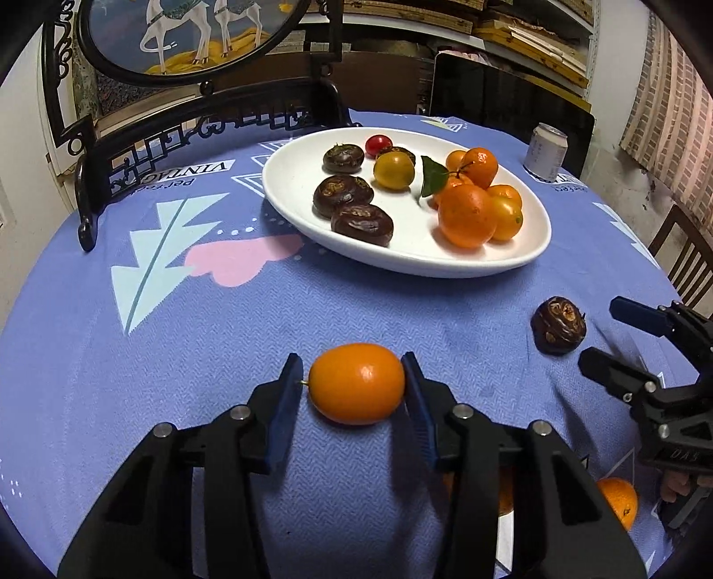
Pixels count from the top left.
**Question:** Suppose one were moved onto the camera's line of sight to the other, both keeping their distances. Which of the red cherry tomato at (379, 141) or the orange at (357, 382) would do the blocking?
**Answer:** The orange

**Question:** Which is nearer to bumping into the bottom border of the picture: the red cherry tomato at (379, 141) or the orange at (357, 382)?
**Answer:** The orange

